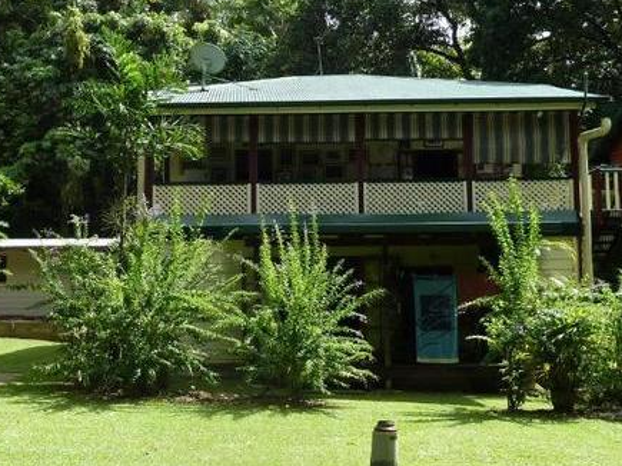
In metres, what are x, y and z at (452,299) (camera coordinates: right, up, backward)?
(2.95, -1.42, -17.44)

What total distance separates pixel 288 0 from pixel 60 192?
50.9ft

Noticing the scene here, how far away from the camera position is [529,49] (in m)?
30.1

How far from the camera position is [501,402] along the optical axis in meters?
13.2

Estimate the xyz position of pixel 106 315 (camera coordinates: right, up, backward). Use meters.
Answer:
(-3.18, -1.28, -12.11)

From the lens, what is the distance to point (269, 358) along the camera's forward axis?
1190cm

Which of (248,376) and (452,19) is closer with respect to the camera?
(248,376)

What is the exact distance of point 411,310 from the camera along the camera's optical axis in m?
17.6

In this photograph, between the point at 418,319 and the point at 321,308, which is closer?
the point at 321,308

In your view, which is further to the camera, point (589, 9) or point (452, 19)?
point (452, 19)

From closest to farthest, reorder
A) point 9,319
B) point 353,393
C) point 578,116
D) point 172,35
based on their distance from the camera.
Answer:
point 353,393
point 578,116
point 9,319
point 172,35

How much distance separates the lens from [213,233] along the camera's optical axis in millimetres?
15939

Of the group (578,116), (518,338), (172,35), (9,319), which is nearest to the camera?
(518,338)

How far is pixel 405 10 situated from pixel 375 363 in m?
20.9

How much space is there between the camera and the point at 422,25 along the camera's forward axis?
34.7 metres

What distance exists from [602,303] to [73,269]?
26.1ft

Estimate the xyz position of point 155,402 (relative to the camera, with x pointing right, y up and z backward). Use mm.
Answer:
(-2340, -2551, -11743)

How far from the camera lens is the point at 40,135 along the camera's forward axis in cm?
3169

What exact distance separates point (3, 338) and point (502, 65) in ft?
64.3

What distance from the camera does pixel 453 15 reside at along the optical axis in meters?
35.0

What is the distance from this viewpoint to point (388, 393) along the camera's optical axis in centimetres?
1421

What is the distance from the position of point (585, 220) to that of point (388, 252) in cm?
385

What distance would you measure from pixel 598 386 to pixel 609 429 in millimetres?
1411
